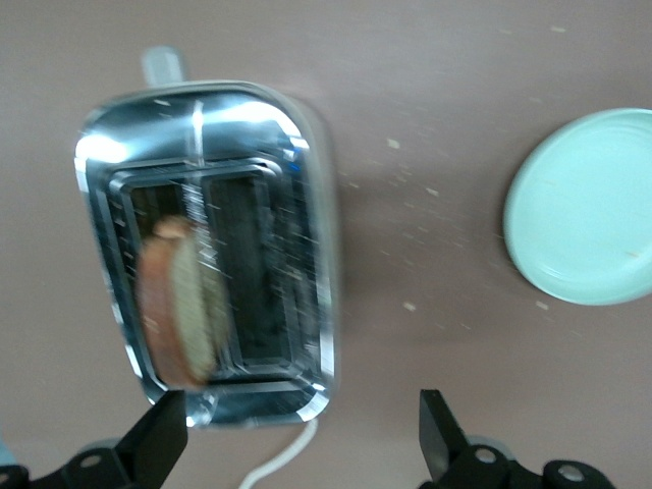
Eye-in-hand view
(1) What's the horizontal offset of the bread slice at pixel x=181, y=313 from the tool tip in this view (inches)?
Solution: 3.0 left
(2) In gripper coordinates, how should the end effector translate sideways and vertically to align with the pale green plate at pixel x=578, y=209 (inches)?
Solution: 10.6 right, then 3.2 up
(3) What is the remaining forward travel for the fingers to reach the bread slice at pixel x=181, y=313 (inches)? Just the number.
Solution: 2.7
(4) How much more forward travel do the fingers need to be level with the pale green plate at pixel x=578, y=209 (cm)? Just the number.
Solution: 25.3
